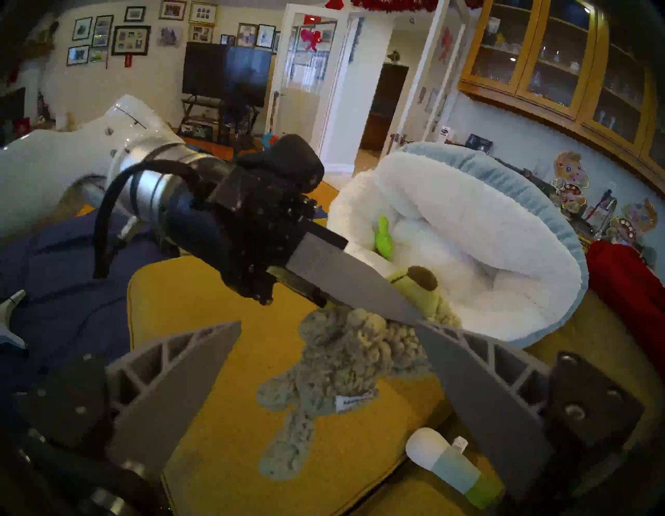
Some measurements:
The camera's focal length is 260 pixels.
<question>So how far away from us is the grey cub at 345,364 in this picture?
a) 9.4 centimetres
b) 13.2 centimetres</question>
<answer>b</answer>
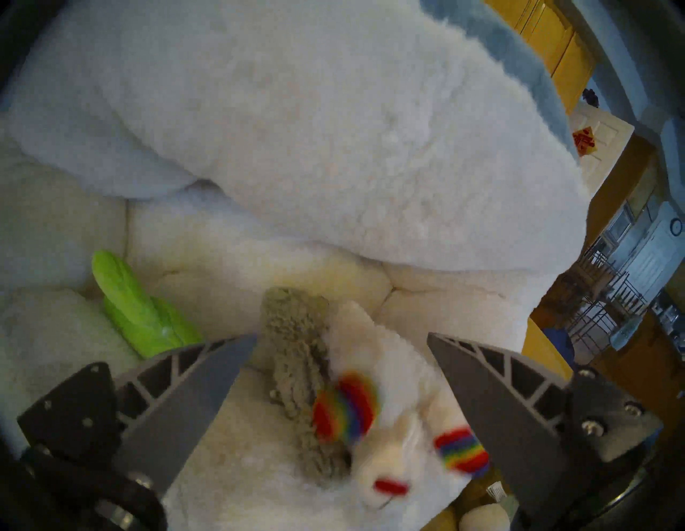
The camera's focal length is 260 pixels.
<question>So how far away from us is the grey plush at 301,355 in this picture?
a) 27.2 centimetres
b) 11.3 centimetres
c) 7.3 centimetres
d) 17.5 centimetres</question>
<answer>d</answer>
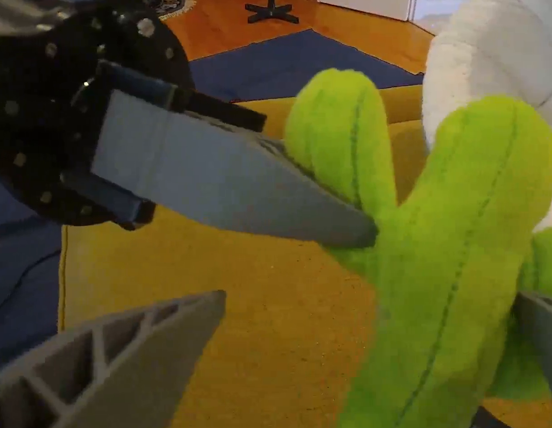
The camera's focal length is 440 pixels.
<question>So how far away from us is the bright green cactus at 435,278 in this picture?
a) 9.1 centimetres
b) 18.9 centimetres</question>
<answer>a</answer>
